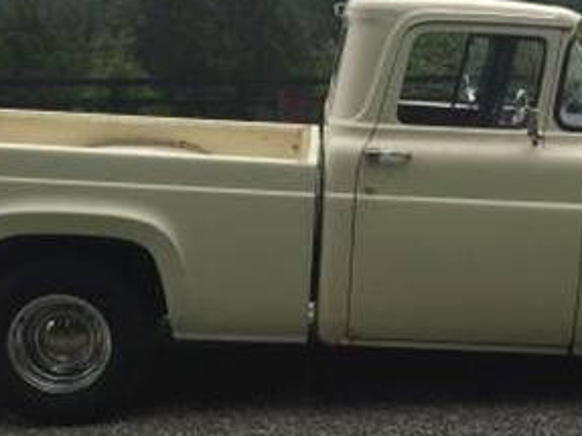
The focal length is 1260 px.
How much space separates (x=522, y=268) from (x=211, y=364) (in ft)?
5.75

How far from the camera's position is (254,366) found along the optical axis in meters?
6.12

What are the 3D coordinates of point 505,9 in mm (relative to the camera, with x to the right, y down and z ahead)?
(921, -896, 5332)

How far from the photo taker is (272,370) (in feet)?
19.8

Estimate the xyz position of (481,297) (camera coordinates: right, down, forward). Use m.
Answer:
(0.79, 0.33, 5.20)

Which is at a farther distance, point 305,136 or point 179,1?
point 179,1

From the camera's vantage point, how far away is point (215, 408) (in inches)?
215

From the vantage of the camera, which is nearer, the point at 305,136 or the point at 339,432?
the point at 339,432

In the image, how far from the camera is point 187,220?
16.9 feet

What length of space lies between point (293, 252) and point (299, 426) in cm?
71

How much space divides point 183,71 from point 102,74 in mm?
2796

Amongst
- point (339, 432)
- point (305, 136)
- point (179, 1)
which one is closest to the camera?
point (339, 432)

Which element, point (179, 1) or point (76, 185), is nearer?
point (76, 185)

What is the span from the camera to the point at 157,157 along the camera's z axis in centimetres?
515

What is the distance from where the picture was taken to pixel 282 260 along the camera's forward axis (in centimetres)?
517

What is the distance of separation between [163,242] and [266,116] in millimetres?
17567

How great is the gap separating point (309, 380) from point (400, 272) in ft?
3.01

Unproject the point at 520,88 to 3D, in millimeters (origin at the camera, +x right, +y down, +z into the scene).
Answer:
(987, -560, 5359)

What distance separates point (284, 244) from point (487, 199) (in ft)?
2.81

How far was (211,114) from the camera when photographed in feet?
75.6

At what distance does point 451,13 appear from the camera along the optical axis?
17.5ft

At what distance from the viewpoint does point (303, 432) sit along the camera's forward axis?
5.05 meters

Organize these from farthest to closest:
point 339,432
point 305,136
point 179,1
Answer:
point 179,1 > point 305,136 > point 339,432
